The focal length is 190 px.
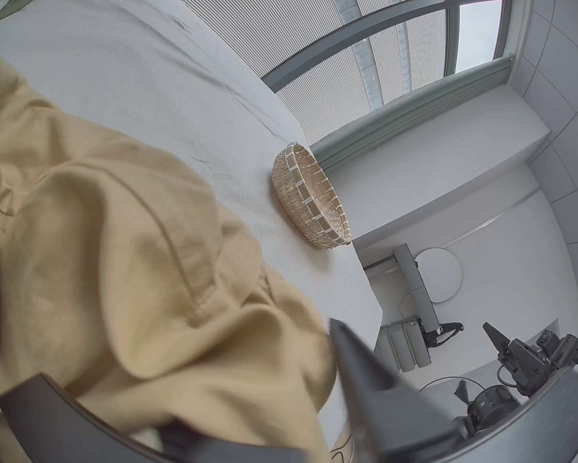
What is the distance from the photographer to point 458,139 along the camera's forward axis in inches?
51.81

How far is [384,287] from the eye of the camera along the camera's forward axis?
219.9 centimetres

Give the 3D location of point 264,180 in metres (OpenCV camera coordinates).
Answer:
(-0.049, -0.102, 0.373)

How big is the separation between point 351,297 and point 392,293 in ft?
6.748

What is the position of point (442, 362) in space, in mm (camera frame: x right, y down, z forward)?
(1777, 1570, 1556)

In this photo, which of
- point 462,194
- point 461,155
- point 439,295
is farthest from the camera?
point 439,295

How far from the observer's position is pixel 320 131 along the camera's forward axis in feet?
5.051

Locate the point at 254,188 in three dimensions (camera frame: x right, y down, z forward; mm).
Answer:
(-60, -75, 327)

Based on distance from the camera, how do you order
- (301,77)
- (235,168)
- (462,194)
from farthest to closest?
(462,194) > (301,77) > (235,168)

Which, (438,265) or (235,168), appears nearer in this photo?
(235,168)

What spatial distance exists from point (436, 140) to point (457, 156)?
26.7 centimetres

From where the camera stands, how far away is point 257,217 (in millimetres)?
295

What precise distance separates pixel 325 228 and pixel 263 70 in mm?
1280

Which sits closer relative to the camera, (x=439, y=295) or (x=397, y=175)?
(x=397, y=175)

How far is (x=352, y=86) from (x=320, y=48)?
0.419 metres

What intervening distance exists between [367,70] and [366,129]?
520 millimetres

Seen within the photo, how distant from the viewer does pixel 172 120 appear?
0.211 meters

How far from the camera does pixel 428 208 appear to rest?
5.318 ft

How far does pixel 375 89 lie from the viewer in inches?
47.99

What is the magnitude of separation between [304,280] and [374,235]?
1.810 metres

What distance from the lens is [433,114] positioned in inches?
55.48

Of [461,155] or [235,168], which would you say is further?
[461,155]

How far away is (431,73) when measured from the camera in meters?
1.089
